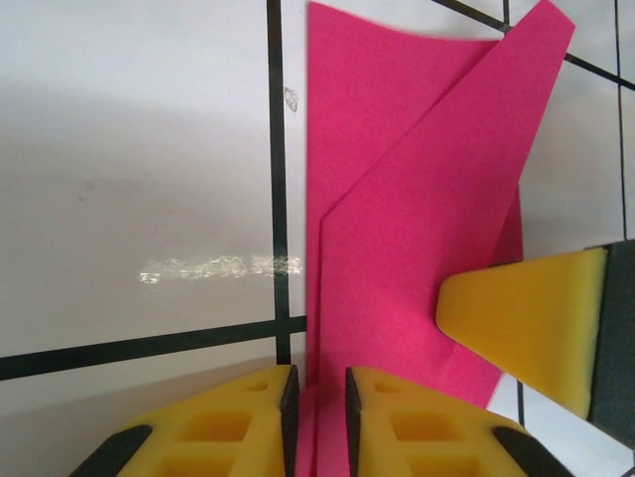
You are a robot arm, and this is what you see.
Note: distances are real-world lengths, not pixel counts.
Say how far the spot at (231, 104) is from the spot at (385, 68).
0.050 meters
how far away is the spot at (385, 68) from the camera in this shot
0.114 meters
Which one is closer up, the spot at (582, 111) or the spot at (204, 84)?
the spot at (204, 84)
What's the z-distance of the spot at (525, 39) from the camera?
0.140 meters
